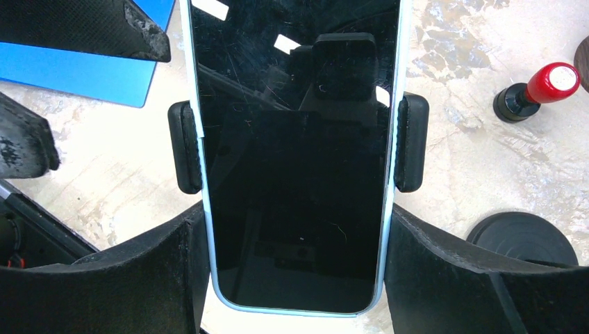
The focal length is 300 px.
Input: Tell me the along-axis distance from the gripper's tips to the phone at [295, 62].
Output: 0.5 in
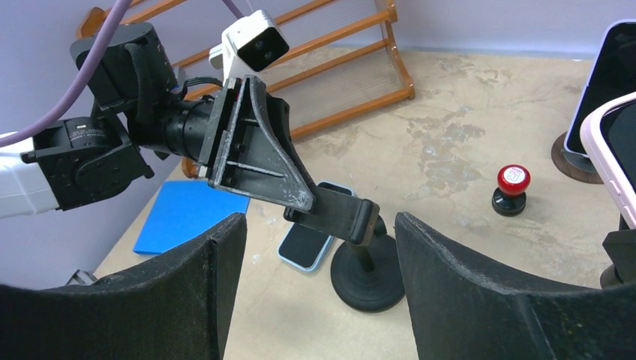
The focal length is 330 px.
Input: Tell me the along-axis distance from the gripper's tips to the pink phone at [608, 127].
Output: 1.0 in
